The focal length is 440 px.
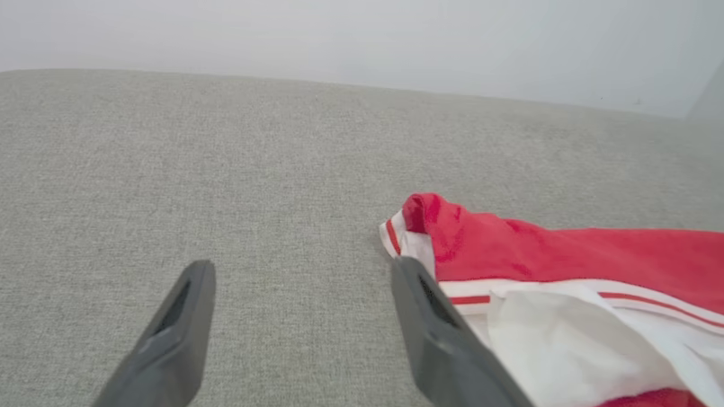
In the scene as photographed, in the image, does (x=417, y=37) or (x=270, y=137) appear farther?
(x=417, y=37)

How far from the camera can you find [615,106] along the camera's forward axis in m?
0.77

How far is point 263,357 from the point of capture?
0.668 feet

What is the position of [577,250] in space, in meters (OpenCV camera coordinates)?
(0.114, 0.025, 0.252)

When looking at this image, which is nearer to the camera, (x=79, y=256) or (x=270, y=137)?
(x=79, y=256)

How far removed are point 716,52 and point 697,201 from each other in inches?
20.87

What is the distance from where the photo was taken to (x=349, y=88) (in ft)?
1.49

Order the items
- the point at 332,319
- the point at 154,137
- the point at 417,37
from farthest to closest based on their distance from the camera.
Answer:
the point at 417,37, the point at 154,137, the point at 332,319

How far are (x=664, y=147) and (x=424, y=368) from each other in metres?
0.46

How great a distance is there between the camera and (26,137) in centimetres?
30.6

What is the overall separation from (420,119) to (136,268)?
276 mm

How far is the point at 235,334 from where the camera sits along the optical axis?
20.9 centimetres

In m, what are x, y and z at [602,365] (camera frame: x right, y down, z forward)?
(0.096, 0.065, 0.190)

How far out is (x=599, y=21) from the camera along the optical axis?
675mm

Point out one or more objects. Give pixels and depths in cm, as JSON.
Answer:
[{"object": "garment", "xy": [631, 270], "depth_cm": 25.3}]

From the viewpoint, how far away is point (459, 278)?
0.22 m

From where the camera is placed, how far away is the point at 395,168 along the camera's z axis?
0.33m

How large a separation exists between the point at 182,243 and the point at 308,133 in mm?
151
